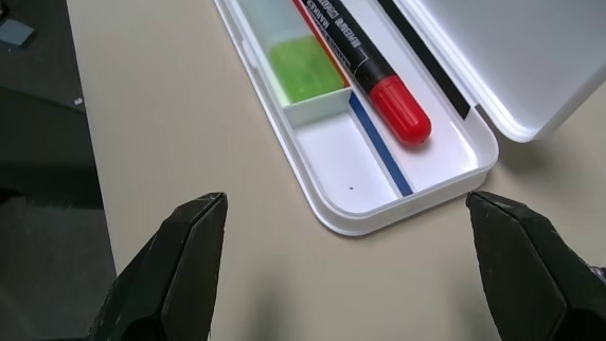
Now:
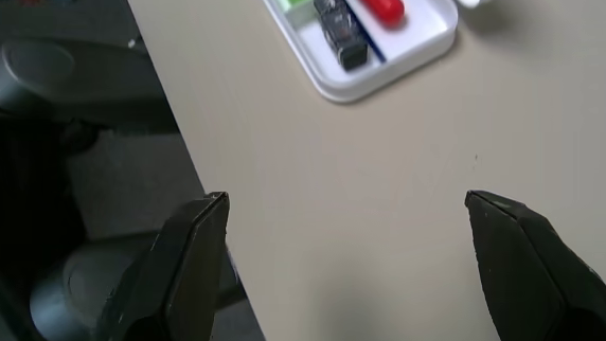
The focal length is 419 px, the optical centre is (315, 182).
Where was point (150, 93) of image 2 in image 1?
[84, 161]
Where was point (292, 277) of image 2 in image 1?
out of view
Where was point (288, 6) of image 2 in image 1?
[287, 102]
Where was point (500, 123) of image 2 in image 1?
hidden
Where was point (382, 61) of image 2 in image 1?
[401, 189]
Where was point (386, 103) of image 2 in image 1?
[403, 244]
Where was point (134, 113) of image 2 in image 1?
[56, 185]
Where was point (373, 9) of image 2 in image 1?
[392, 123]
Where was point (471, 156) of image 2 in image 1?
hidden
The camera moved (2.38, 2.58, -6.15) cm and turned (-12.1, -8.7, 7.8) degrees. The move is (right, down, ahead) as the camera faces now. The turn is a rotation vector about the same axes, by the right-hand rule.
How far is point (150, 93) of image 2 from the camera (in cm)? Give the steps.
In image 1: (84, 161)
Lens distortion: small
With the camera's turn undone = (84, 161) rotated by (12.1, 8.7, -7.8) degrees = (150, 101)
Parallax in y = 101 − 93 = 8 px, too small to triangulate
Depth by eye ≈ 48.1 cm
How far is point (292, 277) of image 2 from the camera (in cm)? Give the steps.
In image 1: out of view, so can't triangulate
Depth by eye ≈ 20.3 cm
